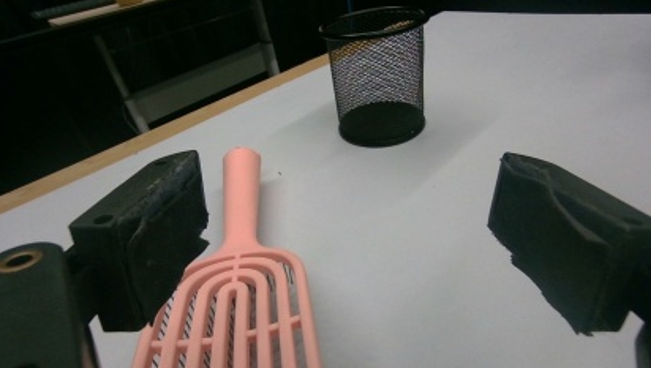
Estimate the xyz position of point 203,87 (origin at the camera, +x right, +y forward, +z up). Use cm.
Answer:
(-61.8, 172.9, 48.7)

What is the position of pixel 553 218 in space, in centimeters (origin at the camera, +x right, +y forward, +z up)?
(4.9, 7.3, -0.7)

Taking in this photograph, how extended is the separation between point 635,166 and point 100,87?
1708 mm

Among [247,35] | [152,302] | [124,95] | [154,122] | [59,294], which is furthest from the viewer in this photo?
[247,35]

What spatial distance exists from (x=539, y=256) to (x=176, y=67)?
183.4 centimetres

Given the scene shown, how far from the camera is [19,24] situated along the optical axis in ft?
3.92

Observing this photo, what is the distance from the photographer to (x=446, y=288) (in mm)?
182

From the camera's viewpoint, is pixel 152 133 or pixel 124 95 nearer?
pixel 152 133

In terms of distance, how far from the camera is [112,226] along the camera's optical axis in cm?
6.4

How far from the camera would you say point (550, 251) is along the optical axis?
0.07 m

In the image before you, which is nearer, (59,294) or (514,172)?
(59,294)

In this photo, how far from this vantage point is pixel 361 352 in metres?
0.16

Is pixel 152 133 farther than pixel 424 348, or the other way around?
pixel 152 133

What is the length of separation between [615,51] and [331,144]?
362 mm

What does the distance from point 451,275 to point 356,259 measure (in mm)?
54

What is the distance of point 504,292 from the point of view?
0.17m

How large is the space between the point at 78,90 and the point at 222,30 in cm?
71.2

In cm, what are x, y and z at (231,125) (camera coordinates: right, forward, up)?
(-11.0, 40.2, 6.9)

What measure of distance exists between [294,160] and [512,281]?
0.653 feet

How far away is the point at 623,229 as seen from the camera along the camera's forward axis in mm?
60

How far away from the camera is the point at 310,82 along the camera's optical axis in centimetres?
46.9

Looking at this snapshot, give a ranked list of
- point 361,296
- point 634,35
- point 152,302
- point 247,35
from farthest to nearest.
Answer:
point 247,35 → point 634,35 → point 361,296 → point 152,302

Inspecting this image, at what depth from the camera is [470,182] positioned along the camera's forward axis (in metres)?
0.25
